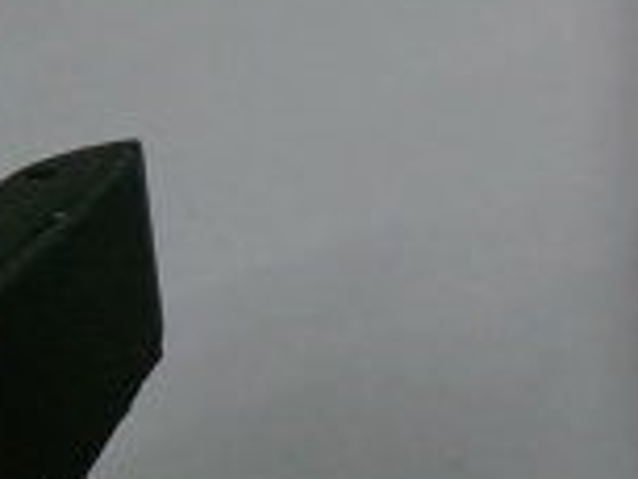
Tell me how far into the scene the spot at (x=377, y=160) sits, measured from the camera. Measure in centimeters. 18.9cm.
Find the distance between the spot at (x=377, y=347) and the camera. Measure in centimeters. It's 16.6cm away.
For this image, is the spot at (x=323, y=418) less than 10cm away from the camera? nope
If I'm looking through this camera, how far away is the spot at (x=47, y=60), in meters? 0.212m or so.
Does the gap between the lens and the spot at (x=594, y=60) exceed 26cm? nope
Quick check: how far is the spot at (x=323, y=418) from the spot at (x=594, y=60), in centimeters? Best guess: 10.3cm.
